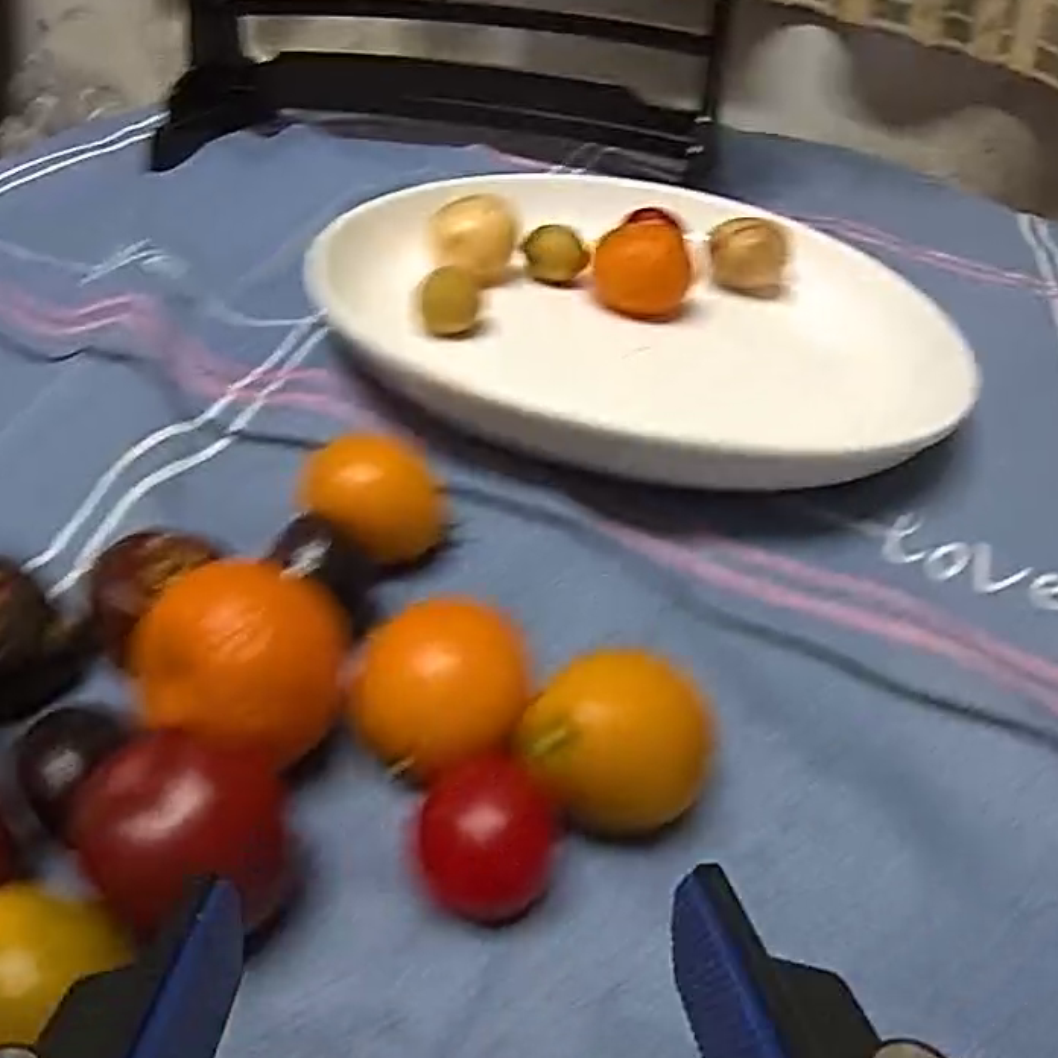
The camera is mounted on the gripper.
Prompt: In this image, is the red fruit narrower than 0.4 inches?
Response: nope

Prompt: distance camera the red fruit
Roughly is fine.
Response: Roughly 7 inches.

Prompt: Please tell me the depth of the black stand as seen from the camera. Roughly is fine.
Response: The black stand sits about 20 inches away.

Prompt: Tell me which of the white plate and the big orange sits nearer to the lens.
Response: Looks like the big orange.

